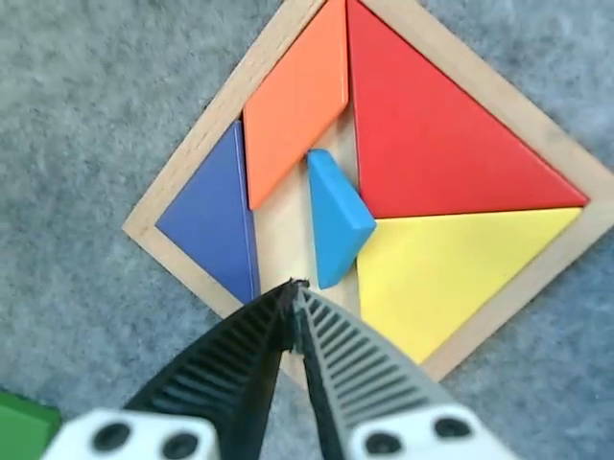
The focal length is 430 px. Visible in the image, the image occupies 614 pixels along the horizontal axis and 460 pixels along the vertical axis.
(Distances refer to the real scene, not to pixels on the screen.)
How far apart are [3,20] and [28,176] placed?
60 millimetres

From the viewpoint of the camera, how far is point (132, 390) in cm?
18.1

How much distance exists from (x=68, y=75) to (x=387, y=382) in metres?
0.157

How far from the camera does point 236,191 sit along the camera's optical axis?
0.148 meters

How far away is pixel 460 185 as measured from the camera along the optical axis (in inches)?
5.33

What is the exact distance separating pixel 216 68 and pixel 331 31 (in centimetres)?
4.3

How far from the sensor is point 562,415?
15.2cm

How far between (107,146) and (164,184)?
0.102ft

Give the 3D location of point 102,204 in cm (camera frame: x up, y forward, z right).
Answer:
(1.0, 16.9, -7.9)

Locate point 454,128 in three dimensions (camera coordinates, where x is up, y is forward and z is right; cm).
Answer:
(3.1, 13.3, 4.5)

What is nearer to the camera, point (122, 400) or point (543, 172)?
point (543, 172)

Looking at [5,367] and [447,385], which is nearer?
[447,385]

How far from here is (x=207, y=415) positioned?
0.269 ft

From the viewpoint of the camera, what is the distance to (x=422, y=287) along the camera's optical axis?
143 mm

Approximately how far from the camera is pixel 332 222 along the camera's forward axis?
5.43 inches

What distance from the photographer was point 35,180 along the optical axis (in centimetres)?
17.2

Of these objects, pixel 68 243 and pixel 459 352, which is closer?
pixel 459 352

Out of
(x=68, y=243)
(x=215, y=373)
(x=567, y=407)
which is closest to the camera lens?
(x=215, y=373)

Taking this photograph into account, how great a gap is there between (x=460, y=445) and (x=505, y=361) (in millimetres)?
94

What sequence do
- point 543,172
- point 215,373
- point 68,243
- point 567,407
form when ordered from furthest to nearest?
point 68,243, point 567,407, point 543,172, point 215,373

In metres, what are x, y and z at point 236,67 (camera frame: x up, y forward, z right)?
(0.053, 0.142, -0.023)

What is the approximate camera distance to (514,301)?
14.0cm

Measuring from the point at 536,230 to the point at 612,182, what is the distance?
2.5 cm
